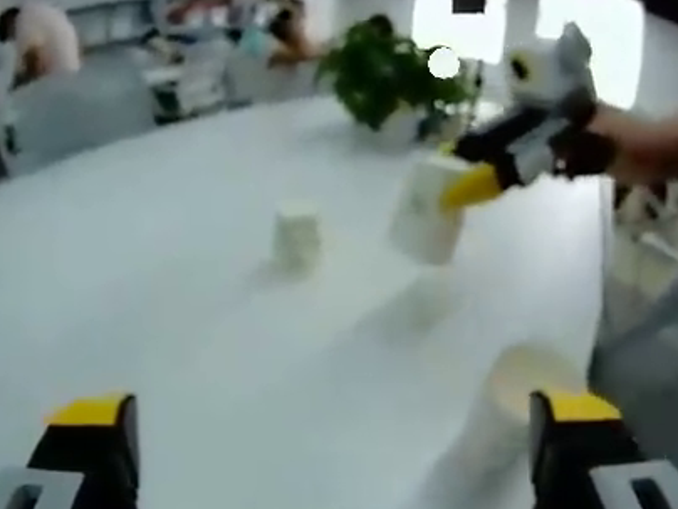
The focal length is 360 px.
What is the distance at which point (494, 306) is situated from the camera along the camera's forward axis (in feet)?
1.315

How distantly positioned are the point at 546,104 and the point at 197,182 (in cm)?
60.4

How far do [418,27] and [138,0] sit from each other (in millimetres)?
4342

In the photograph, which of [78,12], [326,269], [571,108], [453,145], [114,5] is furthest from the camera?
[114,5]

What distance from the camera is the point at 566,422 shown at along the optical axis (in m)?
0.079

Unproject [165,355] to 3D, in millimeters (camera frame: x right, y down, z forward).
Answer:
(-171, 101, 314)

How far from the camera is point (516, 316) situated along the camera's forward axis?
1.266 feet

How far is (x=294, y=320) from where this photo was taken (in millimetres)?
371

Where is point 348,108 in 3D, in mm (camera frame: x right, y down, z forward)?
(24, -349, 807)

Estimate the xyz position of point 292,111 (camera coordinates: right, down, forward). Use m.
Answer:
(-0.160, -0.501, 1.179)

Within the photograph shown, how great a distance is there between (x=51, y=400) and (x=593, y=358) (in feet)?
1.930

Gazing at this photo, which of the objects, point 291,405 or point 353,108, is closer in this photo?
point 291,405

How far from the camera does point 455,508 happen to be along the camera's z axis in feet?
0.685

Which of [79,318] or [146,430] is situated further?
[79,318]

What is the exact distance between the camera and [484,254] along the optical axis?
49.2 centimetres

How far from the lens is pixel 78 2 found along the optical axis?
107.89 inches

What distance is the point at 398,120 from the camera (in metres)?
0.810

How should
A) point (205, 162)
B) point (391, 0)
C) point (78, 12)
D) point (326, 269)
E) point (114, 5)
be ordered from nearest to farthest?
point (326, 269) < point (205, 162) < point (78, 12) < point (114, 5) < point (391, 0)

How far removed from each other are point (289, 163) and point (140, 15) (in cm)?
473.5

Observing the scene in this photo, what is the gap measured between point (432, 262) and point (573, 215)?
0.532 meters

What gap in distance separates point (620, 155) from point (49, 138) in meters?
1.228

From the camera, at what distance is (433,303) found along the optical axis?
40.3 cm
